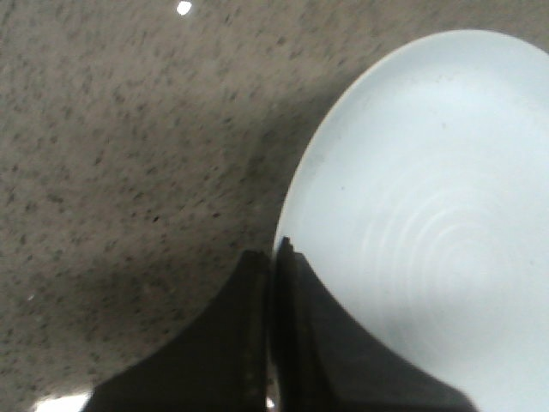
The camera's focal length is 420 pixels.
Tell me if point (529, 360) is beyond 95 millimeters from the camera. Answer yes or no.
Yes
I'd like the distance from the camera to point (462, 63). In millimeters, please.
Around 167 millimeters.
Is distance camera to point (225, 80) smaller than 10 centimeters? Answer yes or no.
No
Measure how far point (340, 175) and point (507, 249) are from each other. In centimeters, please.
It comes to 8.3 centimeters.
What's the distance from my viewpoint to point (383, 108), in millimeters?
The depth is 161 millimeters.
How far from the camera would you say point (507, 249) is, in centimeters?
I'd estimate 17.9 centimeters.
